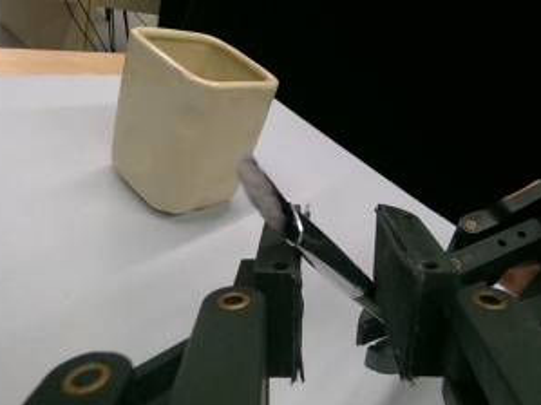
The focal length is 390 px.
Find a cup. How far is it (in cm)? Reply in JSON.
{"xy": [187, 116], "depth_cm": 23.2}
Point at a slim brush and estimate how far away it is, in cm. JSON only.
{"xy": [304, 239], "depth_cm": 9.0}
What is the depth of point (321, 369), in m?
0.24
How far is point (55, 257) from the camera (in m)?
0.22
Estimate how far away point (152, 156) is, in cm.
25.6
